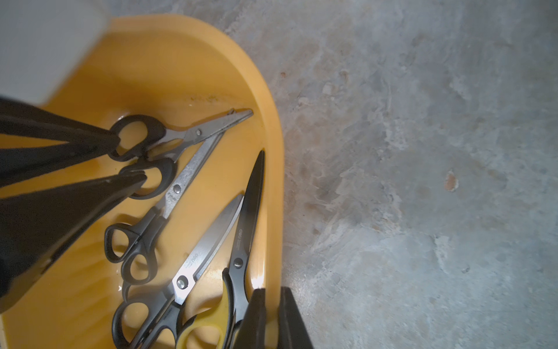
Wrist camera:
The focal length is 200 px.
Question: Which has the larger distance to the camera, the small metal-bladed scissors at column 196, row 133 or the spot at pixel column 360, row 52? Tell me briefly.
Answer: The small metal-bladed scissors at column 196, row 133.

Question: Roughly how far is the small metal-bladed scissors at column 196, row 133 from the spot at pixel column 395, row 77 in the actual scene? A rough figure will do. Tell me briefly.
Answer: Just about 0.14 m.

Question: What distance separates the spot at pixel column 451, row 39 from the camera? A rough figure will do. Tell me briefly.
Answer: Approximately 0.11 m.

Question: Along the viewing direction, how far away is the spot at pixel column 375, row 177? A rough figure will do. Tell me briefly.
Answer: Maybe 0.13 m.

